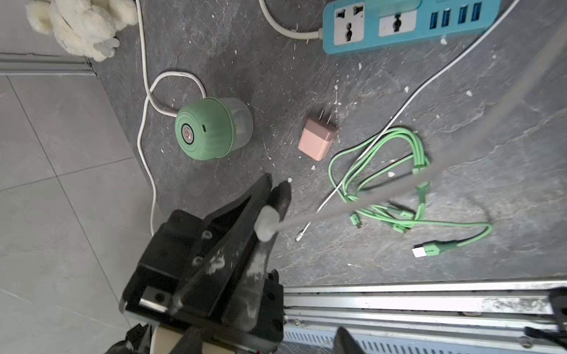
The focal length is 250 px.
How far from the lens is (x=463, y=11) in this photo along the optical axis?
24.5cm

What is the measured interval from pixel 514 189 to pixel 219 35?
0.450 metres

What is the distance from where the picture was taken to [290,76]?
0.383m

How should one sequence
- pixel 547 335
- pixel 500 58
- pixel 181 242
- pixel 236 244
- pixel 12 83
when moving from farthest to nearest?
1. pixel 12 83
2. pixel 547 335
3. pixel 500 58
4. pixel 181 242
5. pixel 236 244

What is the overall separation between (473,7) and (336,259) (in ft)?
1.104

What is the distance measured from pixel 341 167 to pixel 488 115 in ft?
0.554

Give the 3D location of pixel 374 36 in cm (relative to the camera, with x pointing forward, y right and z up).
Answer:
(28.5, 9.6, 13.9)

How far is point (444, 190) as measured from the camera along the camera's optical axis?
0.314 meters

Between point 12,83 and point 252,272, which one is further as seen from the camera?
point 12,83

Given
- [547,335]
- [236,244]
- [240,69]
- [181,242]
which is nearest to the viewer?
[236,244]

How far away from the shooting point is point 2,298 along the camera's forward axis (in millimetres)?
495

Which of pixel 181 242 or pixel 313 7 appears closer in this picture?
pixel 181 242

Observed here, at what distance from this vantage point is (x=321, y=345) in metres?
0.495

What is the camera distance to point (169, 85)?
0.538 metres

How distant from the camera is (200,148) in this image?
36.8cm

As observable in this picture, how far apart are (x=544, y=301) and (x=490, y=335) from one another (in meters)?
0.076

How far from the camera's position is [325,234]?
16.70 inches

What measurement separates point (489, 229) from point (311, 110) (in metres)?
0.258

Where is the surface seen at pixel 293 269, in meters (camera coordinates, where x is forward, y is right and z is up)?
(0.485, 0.018, -0.171)

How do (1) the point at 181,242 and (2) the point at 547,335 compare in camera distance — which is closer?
(1) the point at 181,242

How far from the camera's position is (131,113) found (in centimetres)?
65.5

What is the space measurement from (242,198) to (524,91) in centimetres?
28.5

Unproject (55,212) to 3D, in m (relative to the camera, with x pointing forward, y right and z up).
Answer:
(0.605, -0.586, -0.086)
